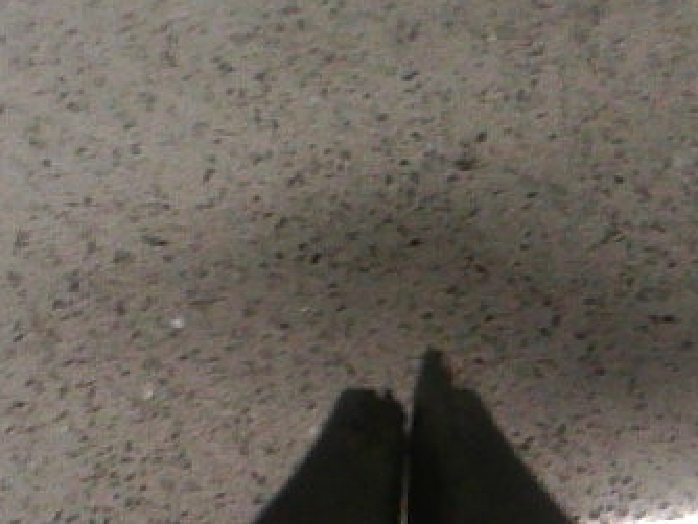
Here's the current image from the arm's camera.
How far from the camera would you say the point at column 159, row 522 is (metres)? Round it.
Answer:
That's 0.26 m.
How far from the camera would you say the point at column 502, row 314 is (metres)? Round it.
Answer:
That's 0.25 m.
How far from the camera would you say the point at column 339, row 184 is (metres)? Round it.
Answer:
That's 0.26 m.
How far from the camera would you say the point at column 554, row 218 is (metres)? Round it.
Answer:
That's 0.25 m.
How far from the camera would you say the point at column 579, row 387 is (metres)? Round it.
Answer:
That's 0.25 m.
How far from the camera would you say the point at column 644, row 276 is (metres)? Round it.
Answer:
That's 0.25 m.
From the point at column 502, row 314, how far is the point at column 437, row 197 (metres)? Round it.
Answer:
Best guess: 0.03 m.
